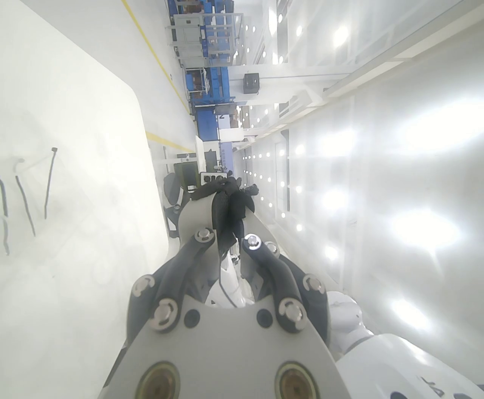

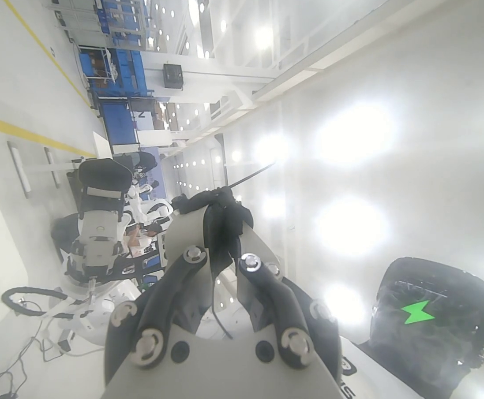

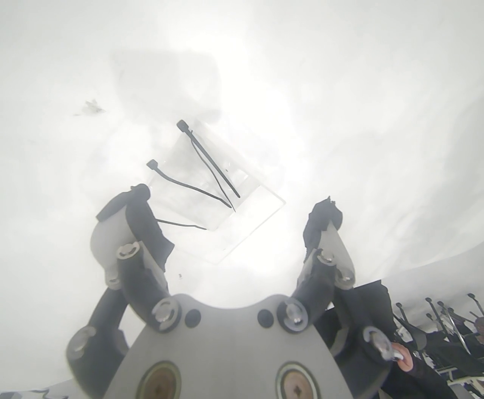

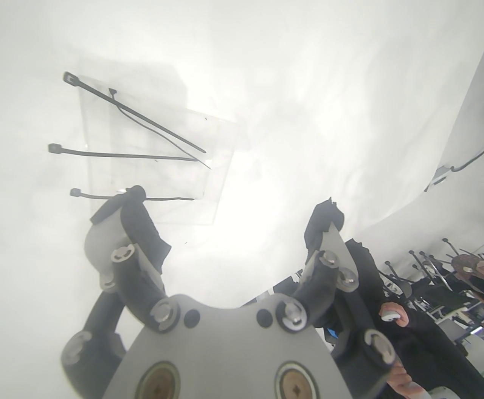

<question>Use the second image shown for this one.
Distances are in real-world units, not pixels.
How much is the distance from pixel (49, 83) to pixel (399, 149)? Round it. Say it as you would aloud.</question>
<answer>five hundred sixty-four centimetres</answer>
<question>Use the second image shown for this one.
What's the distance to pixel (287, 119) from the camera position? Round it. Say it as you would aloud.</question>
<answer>six hundred six centimetres</answer>
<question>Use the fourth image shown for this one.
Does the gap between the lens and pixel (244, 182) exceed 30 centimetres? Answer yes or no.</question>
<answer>no</answer>
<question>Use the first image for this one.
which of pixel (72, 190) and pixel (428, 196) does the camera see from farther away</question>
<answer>pixel (428, 196)</answer>
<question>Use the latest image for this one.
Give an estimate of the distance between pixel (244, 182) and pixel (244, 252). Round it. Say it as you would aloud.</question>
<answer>twelve centimetres</answer>
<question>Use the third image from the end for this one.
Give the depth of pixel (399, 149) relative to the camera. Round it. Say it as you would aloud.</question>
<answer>three hundred seventy-seven centimetres</answer>
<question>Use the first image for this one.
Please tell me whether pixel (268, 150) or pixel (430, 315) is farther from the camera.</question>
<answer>pixel (268, 150)</answer>
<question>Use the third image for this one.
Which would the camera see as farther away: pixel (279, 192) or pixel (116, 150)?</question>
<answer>pixel (279, 192)</answer>
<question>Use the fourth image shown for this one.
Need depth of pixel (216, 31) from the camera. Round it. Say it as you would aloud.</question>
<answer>twelve centimetres</answer>
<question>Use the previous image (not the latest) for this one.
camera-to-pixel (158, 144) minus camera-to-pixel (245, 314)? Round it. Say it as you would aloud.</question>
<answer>eight centimetres</answer>
